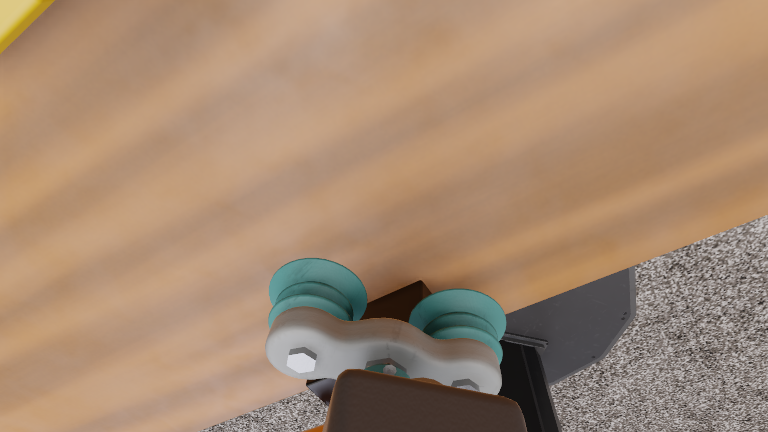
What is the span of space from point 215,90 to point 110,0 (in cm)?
5.6

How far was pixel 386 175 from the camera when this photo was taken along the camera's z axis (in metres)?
0.241

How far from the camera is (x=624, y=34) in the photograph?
0.645 ft

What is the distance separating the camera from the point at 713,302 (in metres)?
1.280

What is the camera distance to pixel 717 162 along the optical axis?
226 mm

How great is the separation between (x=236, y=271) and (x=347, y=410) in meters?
0.234

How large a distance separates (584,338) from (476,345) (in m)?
1.027

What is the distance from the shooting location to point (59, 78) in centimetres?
22.2

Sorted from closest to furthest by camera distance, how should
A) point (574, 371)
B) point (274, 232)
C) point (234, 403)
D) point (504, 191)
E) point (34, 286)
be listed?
point (504, 191), point (274, 232), point (34, 286), point (234, 403), point (574, 371)

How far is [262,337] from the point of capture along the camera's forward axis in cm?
31.6

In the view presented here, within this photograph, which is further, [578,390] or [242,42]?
[578,390]

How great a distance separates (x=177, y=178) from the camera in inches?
9.81

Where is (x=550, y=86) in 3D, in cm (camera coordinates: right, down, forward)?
(7.8, -6.1, 21.1)

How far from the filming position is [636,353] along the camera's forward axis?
1409 millimetres

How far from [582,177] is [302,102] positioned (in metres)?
0.149

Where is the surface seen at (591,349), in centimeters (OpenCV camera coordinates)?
(48.5, 31.2, 104.9)

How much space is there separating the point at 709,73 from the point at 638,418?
1.754 meters

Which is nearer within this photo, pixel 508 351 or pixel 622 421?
pixel 508 351

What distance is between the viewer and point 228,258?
0.278 metres

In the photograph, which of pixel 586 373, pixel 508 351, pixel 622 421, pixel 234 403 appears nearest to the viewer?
pixel 234 403

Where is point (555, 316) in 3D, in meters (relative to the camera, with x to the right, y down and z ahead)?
(0.382, 0.224, 0.999)

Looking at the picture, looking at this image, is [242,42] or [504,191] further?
[504,191]

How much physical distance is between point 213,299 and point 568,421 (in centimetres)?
167.6
